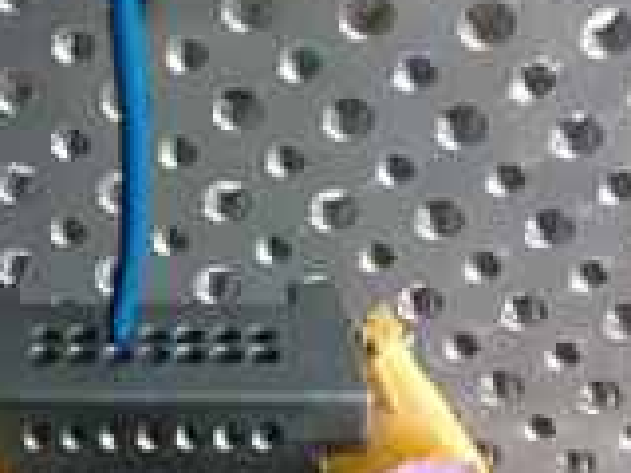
Q1. Distance between point column 187, row 202 and the table @ column 573, row 84 please
In inches, please. Round it.
A1. Roughly 3 inches

Q2. need distance the grey connector @ column 155, row 348 to point column 147, row 5
In inches, please. Round it.
A2. Roughly 4 inches

Q3. Which of the grey connector @ column 155, row 348 and point column 262, row 254 is at the front, depth-wise?
A3. The grey connector @ column 155, row 348

Q4. Is the separation between point column 147, row 5 and the camera under 4 inches? (Y/N)
A4. N

Q5. Distance, point column 349, row 21 to point column 13, row 258, in inches? Round it.
A5. Roughly 3 inches

Q6. I need to know: is the table @ column 573, row 84 over 16 inches from the camera? (Y/N)
A6. N

Q7. Work out how far point column 9, row 147 is from point column 195, row 289. In inches, please. Round it.
A7. Roughly 2 inches

Q8. Report the depth value at point column 195, row 289. In inches, please. Round it.
A8. Roughly 9 inches

